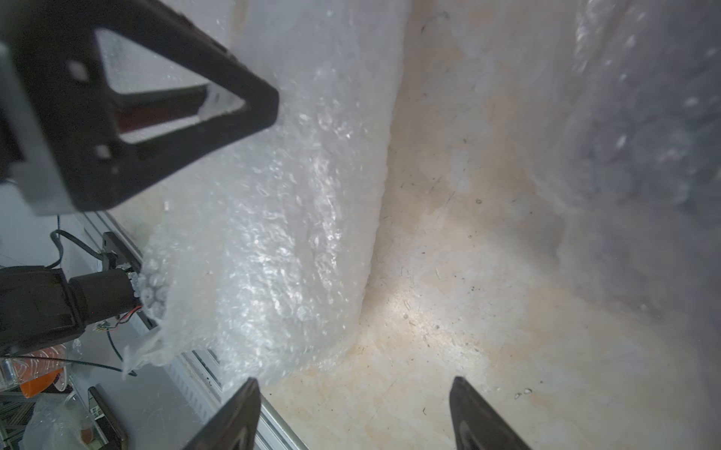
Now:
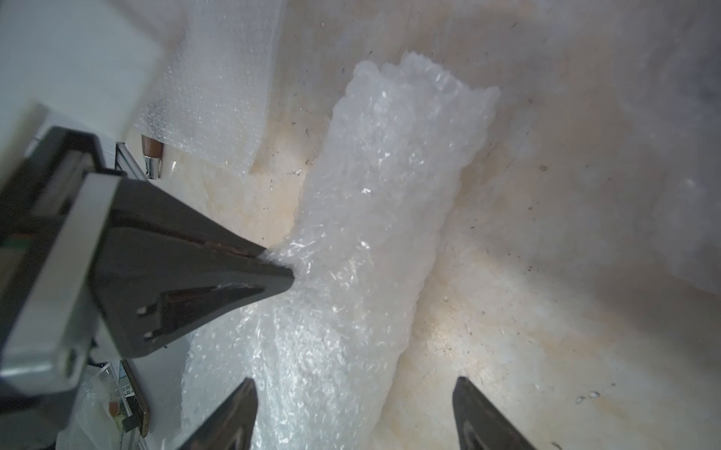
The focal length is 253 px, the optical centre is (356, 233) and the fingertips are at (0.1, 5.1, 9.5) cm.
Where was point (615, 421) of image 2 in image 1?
[544, 411]
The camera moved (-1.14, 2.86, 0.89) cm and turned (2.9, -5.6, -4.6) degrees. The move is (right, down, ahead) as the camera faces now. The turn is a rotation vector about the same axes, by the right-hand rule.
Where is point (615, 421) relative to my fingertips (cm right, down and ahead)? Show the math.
Match in image 1: (544, 411)
Lens distortion: small
Corrected for the turn = (544, 411) rotated by (-2.9, 5.6, 4.6) degrees = (577, 465)
Parallax in y = 465 - 421 = 44 px
Pixels from centre = 465 - 233 = 232 px
Depth = (focal length * move down - pixels from centre * move ahead) / parallax = (253 * 2.86 - 232 * 0.89) / 44 = (723.58 - 206.48) / 44 = 517.1 / 44 = 11.8 cm
Right of the camera ~ 12.1 cm
Down from the camera ~ 8.2 cm
Offset = (right, down, depth) - fingertips = (12.1, 8.2, 11.8) - (0.1, 5.1, 9.5) = (12.0, 3.1, 2.3) cm
Between the fingers? no
